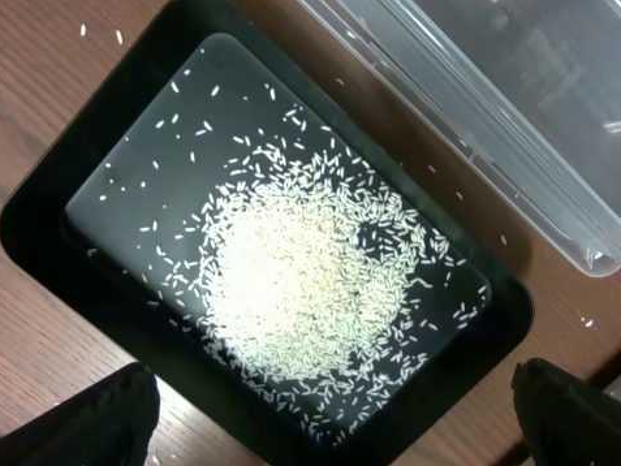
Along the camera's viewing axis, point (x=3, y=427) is 0.313 meters out.
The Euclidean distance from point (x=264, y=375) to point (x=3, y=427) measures 0.195 meters.
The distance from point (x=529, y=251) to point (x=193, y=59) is 0.247 meters.
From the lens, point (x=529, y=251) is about 0.274 meters away.
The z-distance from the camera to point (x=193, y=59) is 0.258 meters.
